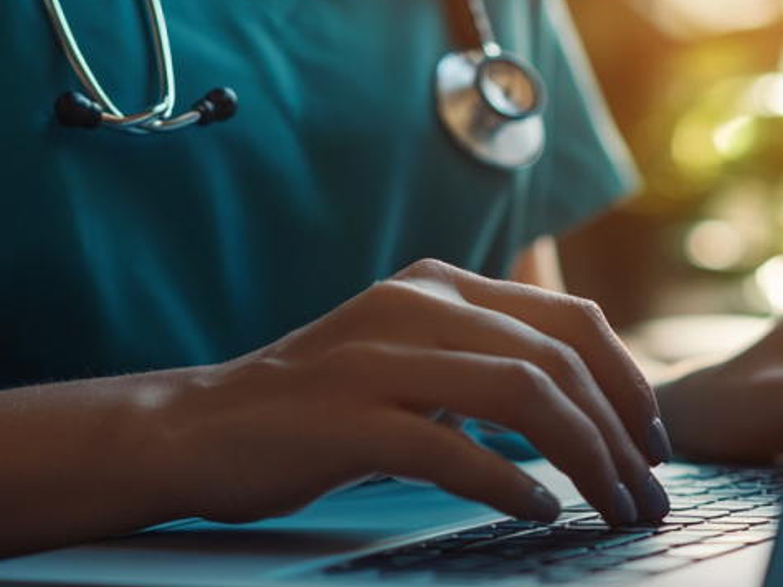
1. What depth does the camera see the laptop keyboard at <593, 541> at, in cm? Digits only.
51.5
